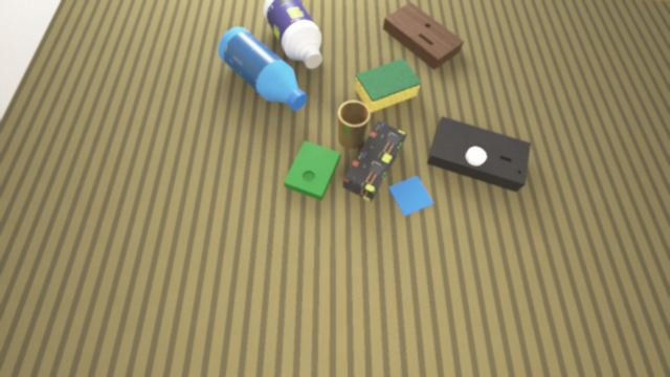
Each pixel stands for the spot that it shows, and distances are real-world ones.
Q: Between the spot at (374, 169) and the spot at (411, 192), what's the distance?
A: Approx. 7 centimeters
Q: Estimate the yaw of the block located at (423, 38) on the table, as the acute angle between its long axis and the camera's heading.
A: Approx. 45 deg
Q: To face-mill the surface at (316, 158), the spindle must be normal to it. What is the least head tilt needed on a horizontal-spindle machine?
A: Approx. 90 deg
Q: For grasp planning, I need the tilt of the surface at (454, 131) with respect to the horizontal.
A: Approx. 0 deg
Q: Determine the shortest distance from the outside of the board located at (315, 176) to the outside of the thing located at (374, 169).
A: Approx. 2 centimeters
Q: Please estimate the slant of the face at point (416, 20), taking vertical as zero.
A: Approx. 90 deg
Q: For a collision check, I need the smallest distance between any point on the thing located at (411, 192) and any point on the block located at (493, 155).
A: Approx. 3 centimeters
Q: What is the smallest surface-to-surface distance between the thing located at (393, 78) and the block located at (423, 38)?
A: Approx. 5 centimeters
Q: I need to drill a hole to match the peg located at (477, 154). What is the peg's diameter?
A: Approx. 3 centimeters
